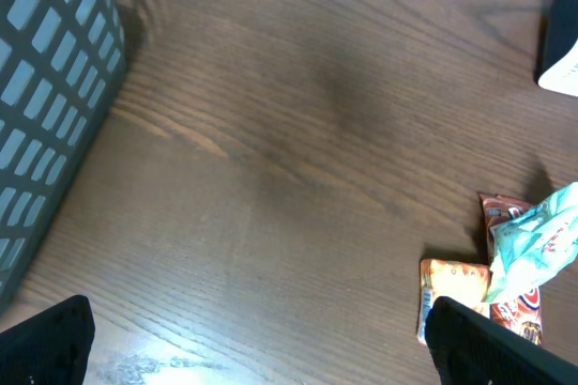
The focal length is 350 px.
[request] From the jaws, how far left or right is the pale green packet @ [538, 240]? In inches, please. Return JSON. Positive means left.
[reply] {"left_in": -9}
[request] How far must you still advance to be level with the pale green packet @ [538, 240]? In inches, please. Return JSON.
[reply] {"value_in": 7}
